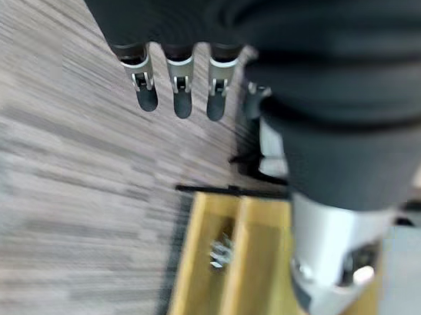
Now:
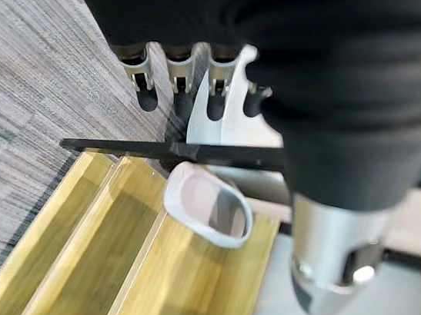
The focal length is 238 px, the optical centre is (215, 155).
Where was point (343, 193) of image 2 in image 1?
on the gripper
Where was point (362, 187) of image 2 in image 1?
on the gripper
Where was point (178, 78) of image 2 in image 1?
on the gripper
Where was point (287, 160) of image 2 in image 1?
on the gripper
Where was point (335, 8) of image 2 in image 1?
on the gripper
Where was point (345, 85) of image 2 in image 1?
on the gripper
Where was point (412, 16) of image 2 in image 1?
on the gripper
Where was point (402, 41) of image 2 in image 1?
on the gripper
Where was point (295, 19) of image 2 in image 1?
on the gripper
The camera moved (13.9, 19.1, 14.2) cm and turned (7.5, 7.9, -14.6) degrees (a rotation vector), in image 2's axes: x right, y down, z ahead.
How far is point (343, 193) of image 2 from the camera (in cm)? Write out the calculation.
Match in image 1: it moves with the camera, so can't triangulate
Depth ≈ 5.9 cm
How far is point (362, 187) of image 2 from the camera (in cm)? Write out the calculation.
Match in image 1: it moves with the camera, so can't triangulate
Depth ≈ 5.5 cm
